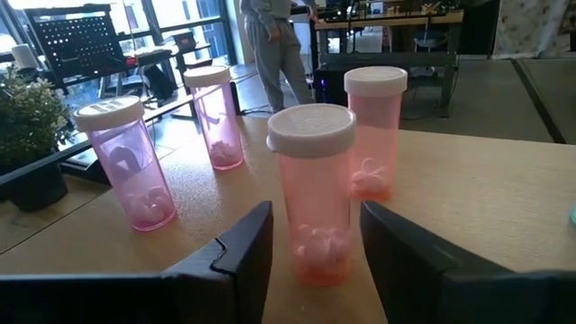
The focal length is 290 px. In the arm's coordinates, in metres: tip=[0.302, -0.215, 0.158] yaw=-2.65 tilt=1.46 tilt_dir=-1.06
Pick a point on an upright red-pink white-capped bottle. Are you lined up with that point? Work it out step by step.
Upright red-pink white-capped bottle: pixel (314, 193)
Going straight down, the gripper lands at: (322, 212)
Offset right in the picture ≈ -0.002 m
Offset up in the picture ≈ -0.016 m (measured parallel to the ground, though from here the point appears above the landing spot)
Picture right, in the arm's axes = (cos(yaw), sin(yaw)) = (cos(-2.65), sin(-2.65)) = (-0.882, -0.472)
Picture up, in the arm's axes = (-sin(yaw), cos(yaw)) = (0.472, -0.882)
Move = offset right × picture right + offset up × picture up = -0.002 × (-0.882, -0.472) + (-0.016) × (0.472, -0.882) = (-0.006, 0.015) m
New position = tip + move = (0.302, -0.215) + (-0.006, 0.015) = (0.296, -0.200) m
Distance to move = √((-0.006)² + 0.015²) = 0.016 m
Lined up (within 0.02 m)? 0.016 < 0.02, so yes
